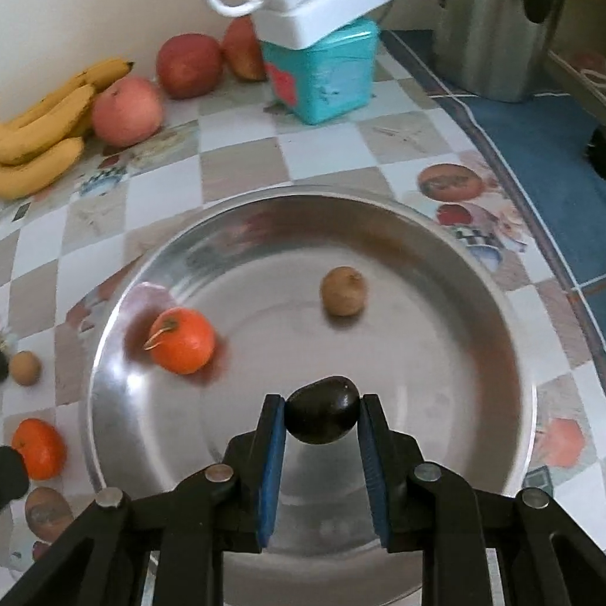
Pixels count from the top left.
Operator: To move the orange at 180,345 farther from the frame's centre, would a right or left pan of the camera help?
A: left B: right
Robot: B
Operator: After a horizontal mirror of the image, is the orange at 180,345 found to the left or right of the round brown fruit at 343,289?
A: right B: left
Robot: A
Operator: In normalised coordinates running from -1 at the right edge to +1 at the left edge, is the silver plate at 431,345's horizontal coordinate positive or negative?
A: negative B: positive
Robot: A
